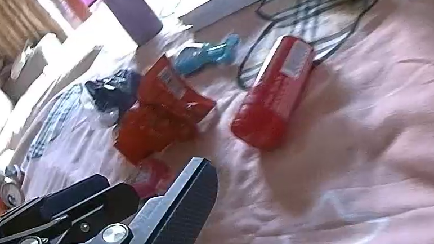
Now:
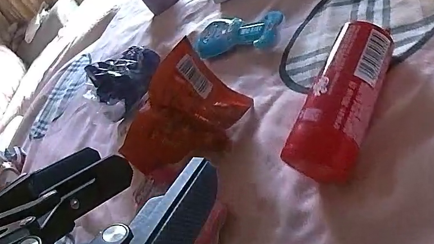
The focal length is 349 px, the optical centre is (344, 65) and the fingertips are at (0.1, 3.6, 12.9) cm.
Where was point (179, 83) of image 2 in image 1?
[160, 87]
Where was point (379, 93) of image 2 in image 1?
[302, 85]
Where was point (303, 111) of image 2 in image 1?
[245, 99]
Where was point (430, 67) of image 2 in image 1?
[340, 64]
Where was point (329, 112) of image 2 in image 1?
[262, 97]
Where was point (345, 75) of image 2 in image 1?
[274, 72]
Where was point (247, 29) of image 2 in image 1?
[213, 50]
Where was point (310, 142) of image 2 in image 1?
[249, 118]
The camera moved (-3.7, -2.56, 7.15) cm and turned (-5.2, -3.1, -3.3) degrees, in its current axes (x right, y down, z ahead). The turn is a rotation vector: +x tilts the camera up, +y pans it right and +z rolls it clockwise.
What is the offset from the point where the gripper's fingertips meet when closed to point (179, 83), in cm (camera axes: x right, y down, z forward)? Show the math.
Same point in image 1: (160, 87)
Lens distortion: noticeable, but triangulation still works here
Without the rotation = (160, 87) rotated by (5.2, 3.1, 3.3) degrees = (183, 45)
Parallax in y = 45 - 83 = -38 px
Pixels from centre = 45 - 65 = -20 px
Depth = (focal length × move down - pixels from centre × move ahead) / parallax = (349 × (-2.56) - (-20) × 7.15) / (-38) = (-893.44 - (-143)) / (-38) = -750.44 / (-38) = 19.7 cm
Right of the camera ≈ -10.1 cm
Down from the camera ≈ 1.1 cm
From the fingertips = (right, down, depth) - fingertips = (-10.1, 1.1, 19.7) - (0.1, 3.6, 12.9) = (-10.2, -2.5, 6.8) cm
Would closing now pinch that exact spot? no
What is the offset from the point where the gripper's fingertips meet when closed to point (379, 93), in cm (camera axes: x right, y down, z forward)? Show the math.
Same point in image 1: (302, 85)
Lens distortion: small
Without the rotation = (302, 85) rotated by (5.2, 3.1, 3.3) degrees = (321, 51)
Parallax in x = 321 - 379 = -58 px
Pixels from centre = 321 - 344 = -23 px
Depth = (focal length × move right - pixels from centre × move ahead) / parallax = (349 × (-3.7) - (-23) × 7.15) / (-58) = (-1291.3 - (-164.45)) / (-58) = -1126.85 / (-58) = 19.4 cm
Right of the camera = (x - centre x) × depth / focal length = (379 - 344) × 19.4 / 349 = 1.9 cm
Down from the camera = (y - centre y) × depth / focal length = (93 - 65) × 19.4 / 349 = 1.6 cm
From the fingertips = (right, down, depth) - fingertips = (1.9, 1.6, 19.4) - (0.1, 3.6, 12.9) = (1.8, -2.0, 6.5) cm
Would closing now pinch that exact spot? no
